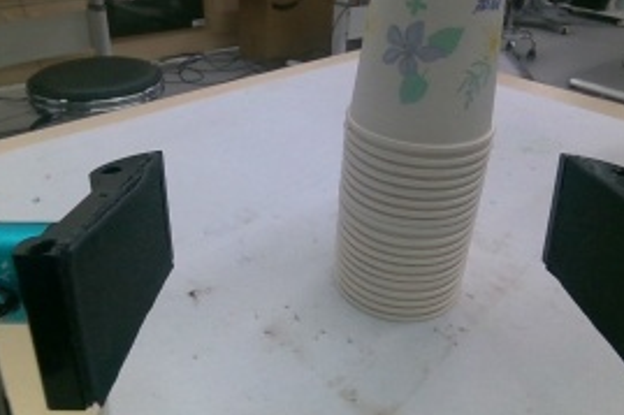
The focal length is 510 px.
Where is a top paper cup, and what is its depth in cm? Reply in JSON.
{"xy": [430, 45], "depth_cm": 20.2}
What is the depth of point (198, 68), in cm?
263.7
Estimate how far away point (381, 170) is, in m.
0.229
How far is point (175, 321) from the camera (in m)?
0.258
